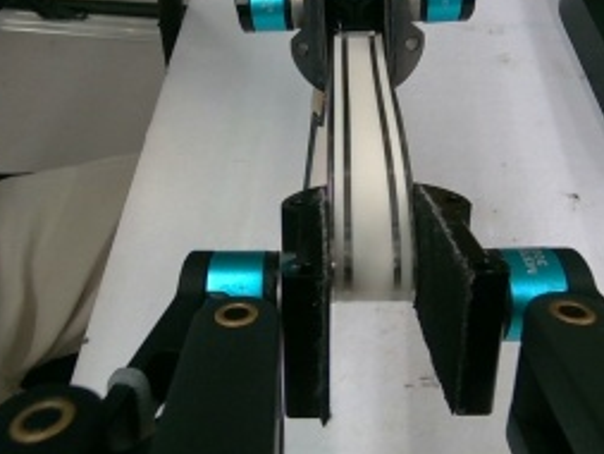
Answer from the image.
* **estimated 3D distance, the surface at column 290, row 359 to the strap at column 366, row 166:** 0.036 metres
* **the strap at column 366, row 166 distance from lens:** 0.092 metres
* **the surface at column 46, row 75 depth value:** 1.370 metres
